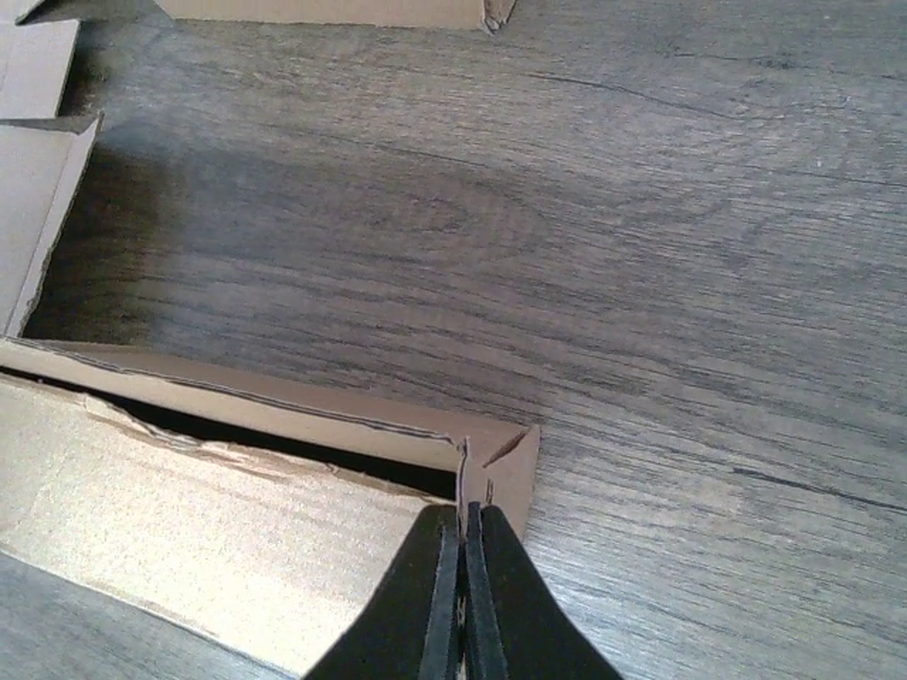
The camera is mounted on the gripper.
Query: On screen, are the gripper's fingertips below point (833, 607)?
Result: No.
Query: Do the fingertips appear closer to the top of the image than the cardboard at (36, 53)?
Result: No.
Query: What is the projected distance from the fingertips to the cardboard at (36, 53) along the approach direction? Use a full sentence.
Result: The along-axis distance from the fingertips to the cardboard at (36, 53) works out to 10.5 inches.
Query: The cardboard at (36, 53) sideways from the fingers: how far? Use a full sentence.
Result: The lateral shift required before the jaws line up with the cardboard at (36, 53) is 9.2 inches to the left.
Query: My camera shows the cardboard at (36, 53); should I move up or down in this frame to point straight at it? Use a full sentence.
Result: To aim directly at the cardboard at (36, 53), the end effector must shift, in its own camera frame, up.
